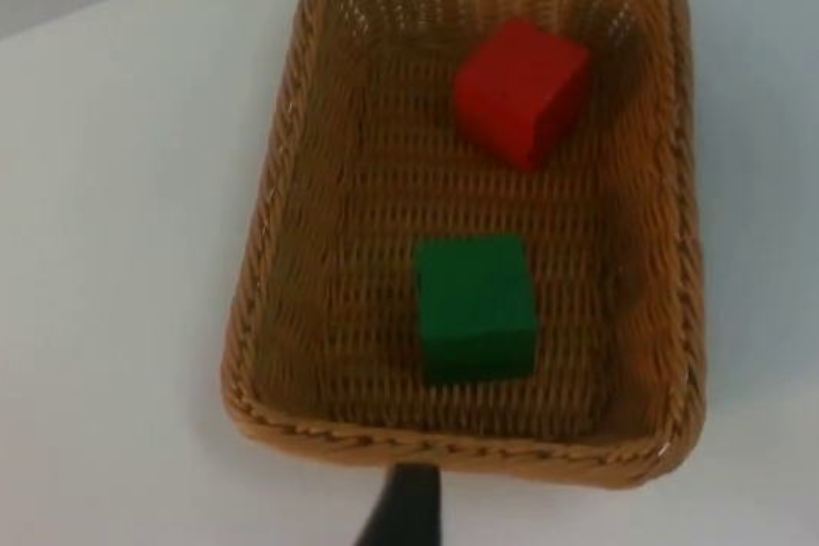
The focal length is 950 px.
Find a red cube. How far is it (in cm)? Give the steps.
Location: (521, 89)
Opposite edges: (484, 146), (554, 36)
Apparent size = sqrt((554 - 484)**2 + (146 - 36)**2) = 130 px
True size ~ 6.4 cm
Depth = focal length * true size / apparent size = 950 * 6.4 / 130 = 46.8 cm
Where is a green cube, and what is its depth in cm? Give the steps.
Location: (473, 279)
Opposite edges: (471, 238), (483, 380)
Apparent size = sqrt((483 - 471)**2 + (380 - 238)**2) = 143 px
True size ~ 6.5 cm
Depth = focal length * true size / apparent size = 950 * 6.5 / 143 = 43.2 cm
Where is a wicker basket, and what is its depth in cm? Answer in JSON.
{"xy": [369, 174], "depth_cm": 50.0}
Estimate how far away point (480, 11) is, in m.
0.526
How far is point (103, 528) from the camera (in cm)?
42.4
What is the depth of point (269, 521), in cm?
42.2
